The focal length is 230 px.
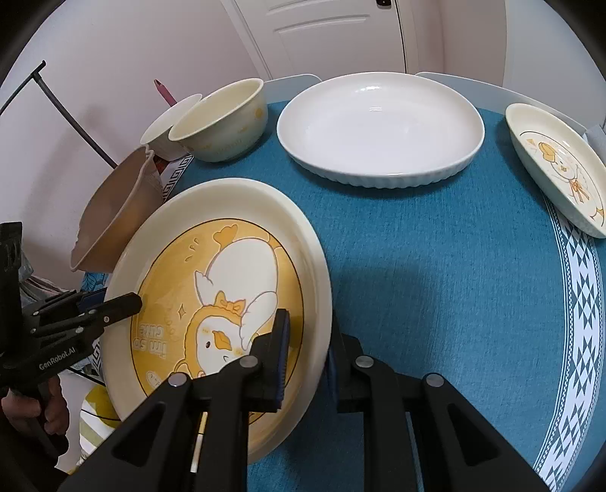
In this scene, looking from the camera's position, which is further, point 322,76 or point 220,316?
point 322,76

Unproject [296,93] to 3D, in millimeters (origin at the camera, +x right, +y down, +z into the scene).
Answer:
(-8, -196, 226)

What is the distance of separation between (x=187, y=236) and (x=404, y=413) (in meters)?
0.178

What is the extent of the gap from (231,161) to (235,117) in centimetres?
5.0

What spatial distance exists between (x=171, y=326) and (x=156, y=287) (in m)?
0.039

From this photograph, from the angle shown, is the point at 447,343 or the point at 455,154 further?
the point at 455,154

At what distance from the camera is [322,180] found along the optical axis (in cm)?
16.5

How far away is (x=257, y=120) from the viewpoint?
0.189 metres

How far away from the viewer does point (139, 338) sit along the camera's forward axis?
148 mm

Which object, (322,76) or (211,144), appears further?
(322,76)

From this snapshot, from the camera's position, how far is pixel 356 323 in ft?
0.379

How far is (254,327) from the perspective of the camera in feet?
0.406

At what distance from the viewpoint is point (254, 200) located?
0.465 ft

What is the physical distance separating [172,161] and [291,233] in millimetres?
256

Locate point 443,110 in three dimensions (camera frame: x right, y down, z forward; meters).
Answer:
(0.124, -0.131, 0.147)

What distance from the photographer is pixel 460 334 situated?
96mm

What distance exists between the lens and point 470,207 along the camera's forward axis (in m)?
0.123

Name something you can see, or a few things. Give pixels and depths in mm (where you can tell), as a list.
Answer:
- white oval dish (378, 125): 169 mm
- small duck plate (560, 166)
- taupe plastic basin (113, 212)
